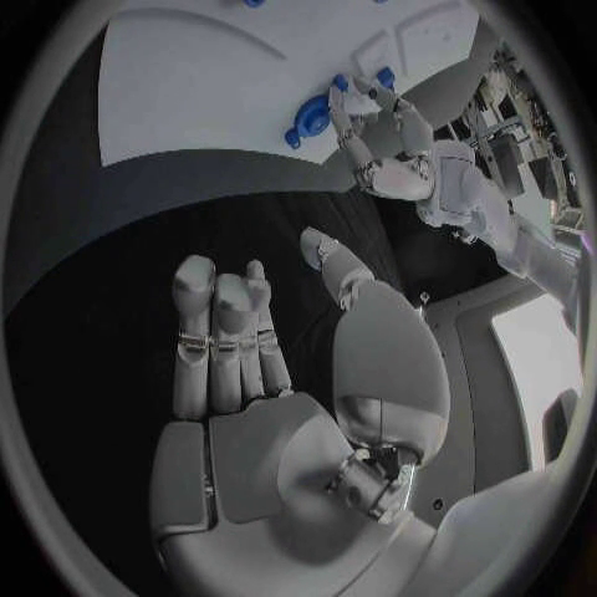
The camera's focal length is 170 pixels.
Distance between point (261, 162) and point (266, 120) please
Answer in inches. About 3.1 inches, straight-line.
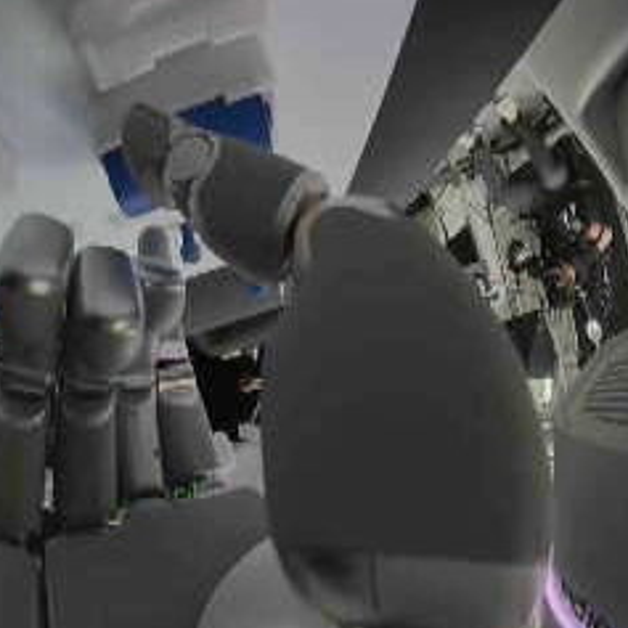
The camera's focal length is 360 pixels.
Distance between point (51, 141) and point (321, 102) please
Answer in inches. About 4.7 inches, straight-line.
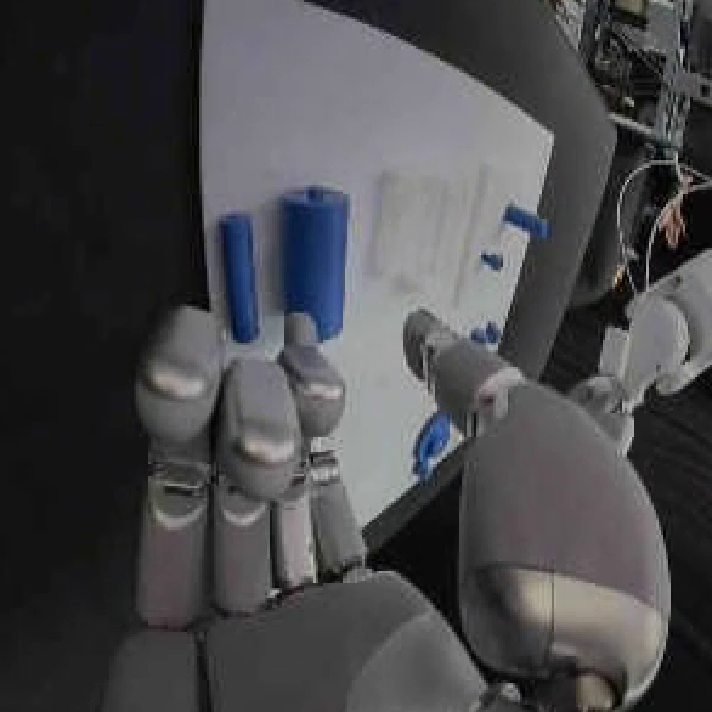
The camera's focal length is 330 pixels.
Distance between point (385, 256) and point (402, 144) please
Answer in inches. About 2.3 inches, straight-line.
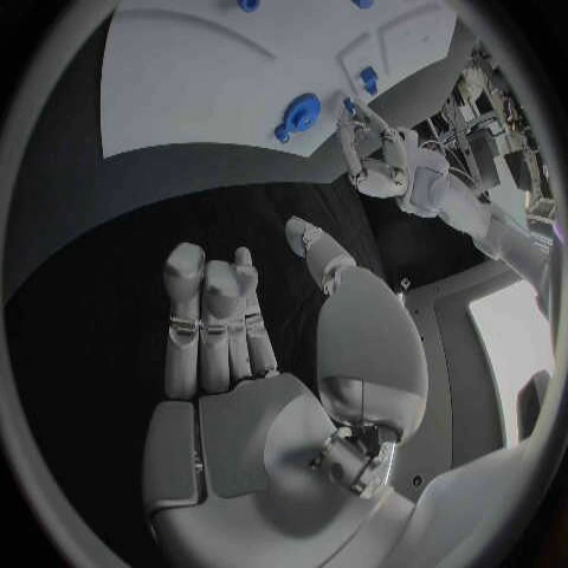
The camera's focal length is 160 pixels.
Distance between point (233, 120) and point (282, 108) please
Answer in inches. About 2.8 inches, straight-line.
